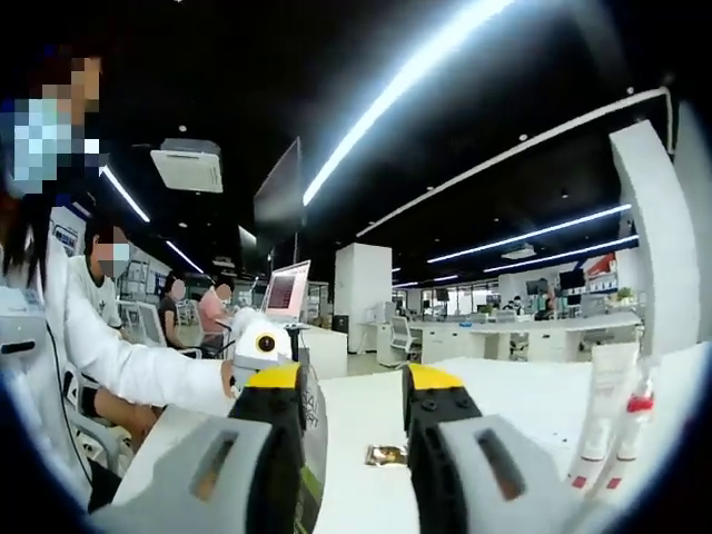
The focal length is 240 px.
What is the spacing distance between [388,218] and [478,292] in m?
2.687

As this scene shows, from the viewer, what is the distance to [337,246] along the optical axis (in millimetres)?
5442

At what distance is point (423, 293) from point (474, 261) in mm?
1408

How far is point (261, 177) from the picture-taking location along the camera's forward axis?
9.444 feet

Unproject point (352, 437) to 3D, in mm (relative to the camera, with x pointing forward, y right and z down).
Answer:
(337, -5, 309)

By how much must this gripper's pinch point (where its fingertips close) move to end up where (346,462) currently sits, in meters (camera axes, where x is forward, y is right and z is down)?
(0.128, -0.024, 0.237)

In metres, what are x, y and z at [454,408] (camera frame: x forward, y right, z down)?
(0.066, 0.035, 0.051)

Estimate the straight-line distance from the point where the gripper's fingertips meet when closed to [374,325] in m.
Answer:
4.000

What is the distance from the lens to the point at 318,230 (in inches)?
186.23

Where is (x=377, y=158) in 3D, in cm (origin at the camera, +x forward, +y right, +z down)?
(261.9, 27.4, -129.2)

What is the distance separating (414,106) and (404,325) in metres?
2.903

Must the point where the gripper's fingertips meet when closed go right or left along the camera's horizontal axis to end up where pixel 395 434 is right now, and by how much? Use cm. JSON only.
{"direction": "right", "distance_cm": 6.3}

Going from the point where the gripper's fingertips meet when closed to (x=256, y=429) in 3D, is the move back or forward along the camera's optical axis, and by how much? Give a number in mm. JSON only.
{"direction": "back", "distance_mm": 74}

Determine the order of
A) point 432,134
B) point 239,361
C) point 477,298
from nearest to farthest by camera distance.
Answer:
point 239,361 → point 432,134 → point 477,298

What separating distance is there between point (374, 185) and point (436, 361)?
99.11 inches

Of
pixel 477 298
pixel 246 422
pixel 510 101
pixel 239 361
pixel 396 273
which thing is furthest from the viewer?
pixel 396 273

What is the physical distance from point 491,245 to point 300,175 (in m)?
4.847

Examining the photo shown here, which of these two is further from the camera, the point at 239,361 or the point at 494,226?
the point at 494,226

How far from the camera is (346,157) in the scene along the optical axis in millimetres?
2628

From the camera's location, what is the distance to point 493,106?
1.542 meters

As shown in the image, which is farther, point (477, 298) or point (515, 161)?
point (477, 298)

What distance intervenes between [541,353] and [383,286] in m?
3.564

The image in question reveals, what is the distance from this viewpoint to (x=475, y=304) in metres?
4.640

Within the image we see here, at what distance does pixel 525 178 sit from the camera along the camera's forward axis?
242.7 centimetres

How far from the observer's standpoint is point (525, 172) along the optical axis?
231.5 cm

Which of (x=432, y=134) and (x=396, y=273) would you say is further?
(x=396, y=273)

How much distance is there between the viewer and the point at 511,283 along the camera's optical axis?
178.12 inches
